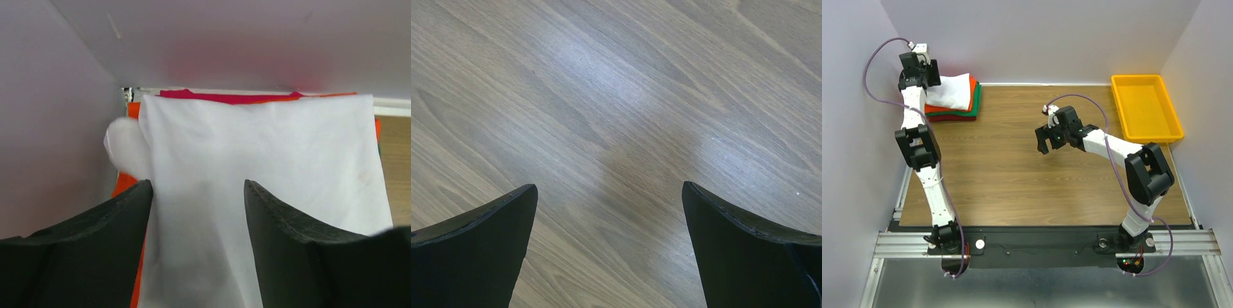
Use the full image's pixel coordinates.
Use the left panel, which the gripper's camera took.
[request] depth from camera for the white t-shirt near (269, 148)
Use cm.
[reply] 20.4 cm
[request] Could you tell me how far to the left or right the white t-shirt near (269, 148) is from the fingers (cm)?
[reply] 5.7 cm to the right
